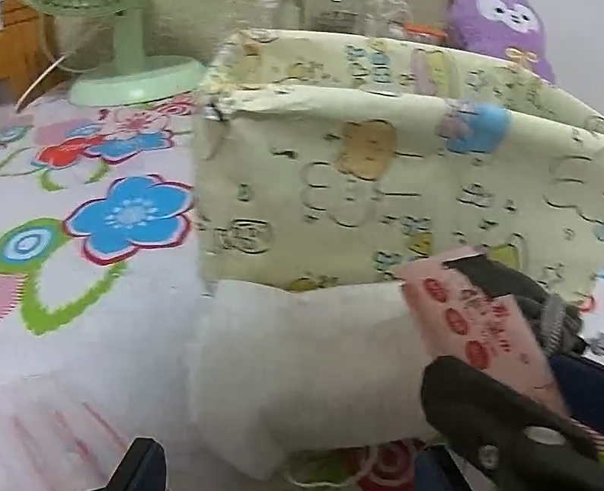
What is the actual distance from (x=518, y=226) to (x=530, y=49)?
1.464 feet

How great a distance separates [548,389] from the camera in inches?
4.77

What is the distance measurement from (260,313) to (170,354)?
57mm

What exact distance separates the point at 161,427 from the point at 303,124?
11.8 centimetres

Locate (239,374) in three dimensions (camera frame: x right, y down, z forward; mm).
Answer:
(-18, 38, 134)

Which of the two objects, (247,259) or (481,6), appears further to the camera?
(481,6)

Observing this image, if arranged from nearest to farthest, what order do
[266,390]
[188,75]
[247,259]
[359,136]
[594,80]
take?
[266,390] → [359,136] → [247,259] → [188,75] → [594,80]

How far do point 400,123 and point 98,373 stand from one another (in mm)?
150

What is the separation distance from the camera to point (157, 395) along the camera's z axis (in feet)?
0.54

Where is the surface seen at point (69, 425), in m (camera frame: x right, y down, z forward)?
(-0.087, 0.064, 0.150)

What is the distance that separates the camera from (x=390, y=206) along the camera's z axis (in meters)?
0.18

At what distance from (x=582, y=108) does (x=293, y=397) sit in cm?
21.2

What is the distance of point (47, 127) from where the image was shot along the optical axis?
1.358 ft

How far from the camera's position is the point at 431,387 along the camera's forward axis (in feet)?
0.34

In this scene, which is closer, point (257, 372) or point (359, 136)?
point (257, 372)

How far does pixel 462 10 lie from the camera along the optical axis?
0.53 m

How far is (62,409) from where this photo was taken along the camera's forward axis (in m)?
0.16

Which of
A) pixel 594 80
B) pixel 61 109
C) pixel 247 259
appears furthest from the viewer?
pixel 594 80

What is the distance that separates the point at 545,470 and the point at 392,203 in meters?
0.13

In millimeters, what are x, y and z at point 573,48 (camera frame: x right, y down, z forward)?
(432, -336, 618)

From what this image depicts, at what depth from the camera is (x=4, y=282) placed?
0.22 metres

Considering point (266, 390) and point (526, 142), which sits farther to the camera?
point (526, 142)

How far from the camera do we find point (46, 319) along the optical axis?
19.5 centimetres
